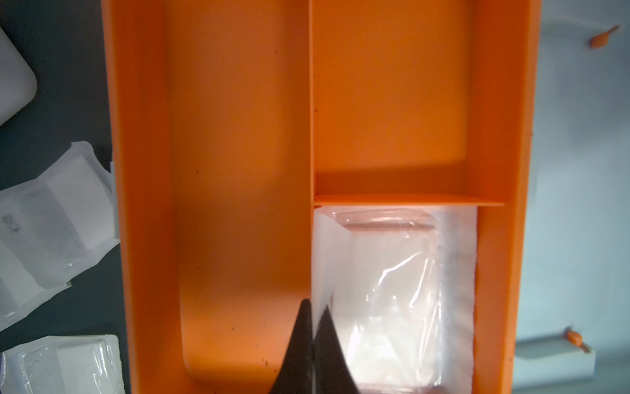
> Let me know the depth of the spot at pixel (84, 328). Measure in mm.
I'd estimate 225 millimeters.
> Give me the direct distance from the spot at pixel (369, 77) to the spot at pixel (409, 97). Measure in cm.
Roughly 2 centimeters.
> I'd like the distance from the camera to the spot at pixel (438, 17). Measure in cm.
The camera is 10 centimeters from the spot at pixel (438, 17).
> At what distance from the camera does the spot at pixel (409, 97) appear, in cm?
I'd estimate 10 centimeters.
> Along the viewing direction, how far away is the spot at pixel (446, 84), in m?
Depth: 0.10 meters.
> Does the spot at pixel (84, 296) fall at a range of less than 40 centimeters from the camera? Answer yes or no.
yes
